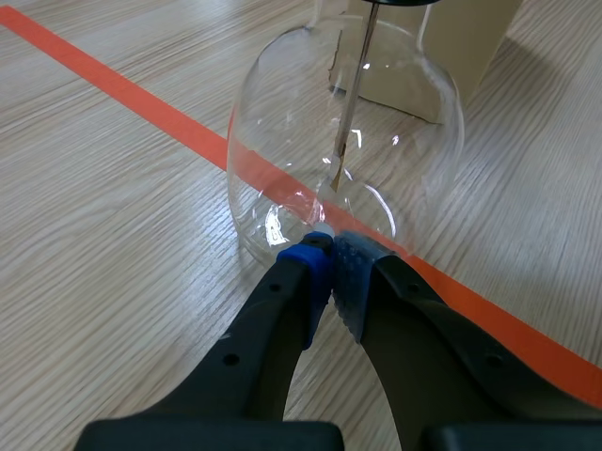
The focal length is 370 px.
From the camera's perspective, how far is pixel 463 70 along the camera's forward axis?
223mm

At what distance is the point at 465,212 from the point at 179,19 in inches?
11.09

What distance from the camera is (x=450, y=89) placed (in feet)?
0.769

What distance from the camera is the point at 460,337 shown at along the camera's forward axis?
0.236 ft

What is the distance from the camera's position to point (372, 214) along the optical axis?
19.0 centimetres

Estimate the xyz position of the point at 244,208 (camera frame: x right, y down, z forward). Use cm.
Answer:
(-3.1, -1.3, 19.1)

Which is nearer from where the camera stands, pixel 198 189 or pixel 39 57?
pixel 198 189

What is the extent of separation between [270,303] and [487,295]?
13.3 centimetres

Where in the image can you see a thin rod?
(356, 85)

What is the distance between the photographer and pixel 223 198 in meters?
0.199

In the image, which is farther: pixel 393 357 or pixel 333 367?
pixel 333 367

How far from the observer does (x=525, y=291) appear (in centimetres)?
17.9

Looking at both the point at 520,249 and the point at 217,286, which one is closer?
the point at 217,286

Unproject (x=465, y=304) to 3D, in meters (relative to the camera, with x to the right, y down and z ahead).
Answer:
(0.075, 0.034, 0.173)

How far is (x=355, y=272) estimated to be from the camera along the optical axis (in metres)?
0.108

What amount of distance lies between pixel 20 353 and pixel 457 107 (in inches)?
10.55

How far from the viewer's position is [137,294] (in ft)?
0.537

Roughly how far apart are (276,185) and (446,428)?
0.526 ft
